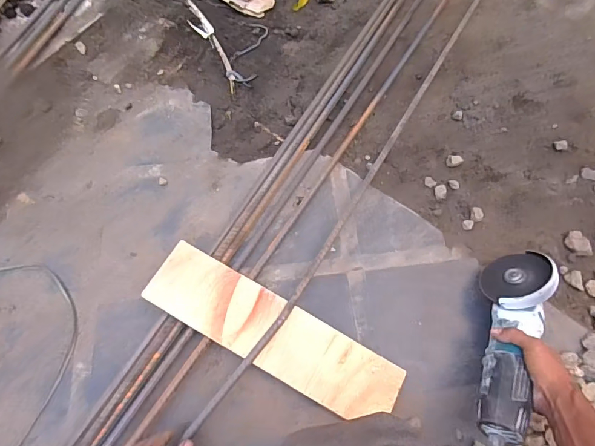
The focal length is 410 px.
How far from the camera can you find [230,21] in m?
0.894

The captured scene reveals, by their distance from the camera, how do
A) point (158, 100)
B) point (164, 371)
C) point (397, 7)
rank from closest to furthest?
1. point (164, 371)
2. point (158, 100)
3. point (397, 7)

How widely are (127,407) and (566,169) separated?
88.5 cm

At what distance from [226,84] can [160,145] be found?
190 mm

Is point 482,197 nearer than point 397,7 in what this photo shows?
Yes

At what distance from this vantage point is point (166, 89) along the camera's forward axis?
826 millimetres

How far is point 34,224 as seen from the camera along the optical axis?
0.736 m

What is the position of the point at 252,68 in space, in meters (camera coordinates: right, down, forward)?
(-0.098, -0.334, 0.868)

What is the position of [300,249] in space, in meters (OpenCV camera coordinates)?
(0.005, 0.046, 0.710)

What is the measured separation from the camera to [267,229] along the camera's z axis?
2.364ft

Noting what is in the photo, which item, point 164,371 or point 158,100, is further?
point 158,100

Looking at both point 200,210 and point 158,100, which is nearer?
point 200,210

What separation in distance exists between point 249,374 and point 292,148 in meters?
0.404

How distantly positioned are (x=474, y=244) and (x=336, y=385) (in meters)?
0.347

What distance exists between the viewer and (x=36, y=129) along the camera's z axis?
779mm

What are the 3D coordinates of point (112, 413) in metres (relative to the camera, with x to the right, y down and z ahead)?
(-0.262, 0.269, 0.596)

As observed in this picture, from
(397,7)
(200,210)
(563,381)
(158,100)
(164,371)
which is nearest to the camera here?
(563,381)

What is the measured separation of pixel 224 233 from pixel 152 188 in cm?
17.4

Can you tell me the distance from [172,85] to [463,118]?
607mm

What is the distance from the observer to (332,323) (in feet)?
2.209

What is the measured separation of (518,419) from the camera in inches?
19.96

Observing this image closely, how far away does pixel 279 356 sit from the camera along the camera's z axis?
0.617m

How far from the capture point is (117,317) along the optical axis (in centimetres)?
67.9
